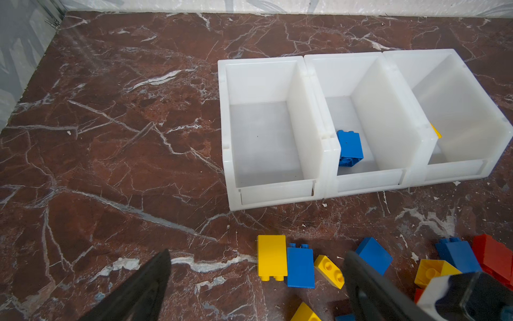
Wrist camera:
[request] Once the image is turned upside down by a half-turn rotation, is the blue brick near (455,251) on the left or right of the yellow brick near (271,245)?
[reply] left
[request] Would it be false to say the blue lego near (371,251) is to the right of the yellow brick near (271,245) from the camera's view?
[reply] no
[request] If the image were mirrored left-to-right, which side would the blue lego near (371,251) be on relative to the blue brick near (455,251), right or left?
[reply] right
